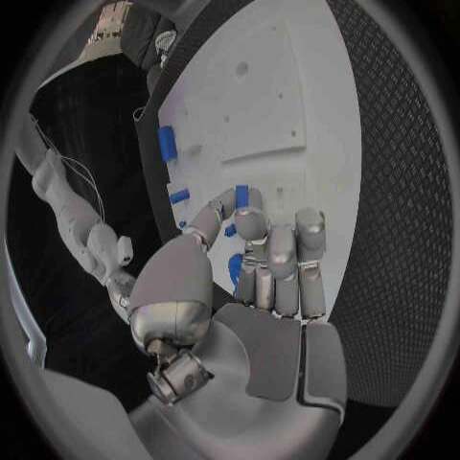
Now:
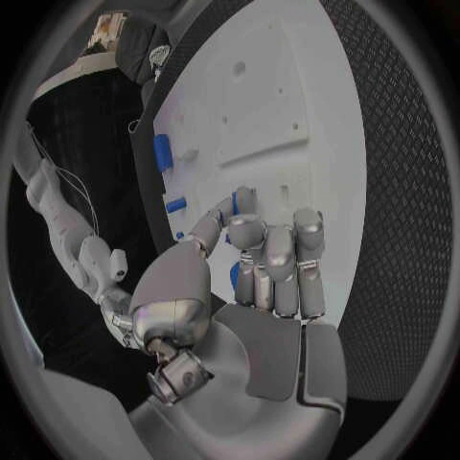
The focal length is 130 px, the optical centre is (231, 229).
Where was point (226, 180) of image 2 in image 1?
[227, 177]
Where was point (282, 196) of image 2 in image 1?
[278, 198]
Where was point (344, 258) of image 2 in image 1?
[335, 261]
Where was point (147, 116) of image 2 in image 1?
[152, 106]
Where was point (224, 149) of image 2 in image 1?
[226, 148]
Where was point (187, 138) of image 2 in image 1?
[191, 133]
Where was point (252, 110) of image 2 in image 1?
[253, 112]
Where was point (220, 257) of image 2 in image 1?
[221, 249]
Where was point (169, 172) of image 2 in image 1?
[173, 164]
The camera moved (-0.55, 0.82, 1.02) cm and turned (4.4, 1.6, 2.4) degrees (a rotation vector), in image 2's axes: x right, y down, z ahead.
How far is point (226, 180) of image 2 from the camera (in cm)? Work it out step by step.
Match in image 1: (227, 177)
Lens distortion: too large to triangulate
Depth by eye ≈ 16.8 cm
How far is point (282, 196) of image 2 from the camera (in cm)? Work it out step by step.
Match in image 1: (278, 198)
Lens distortion: too large to triangulate
Depth by eye ≈ 12.3 cm
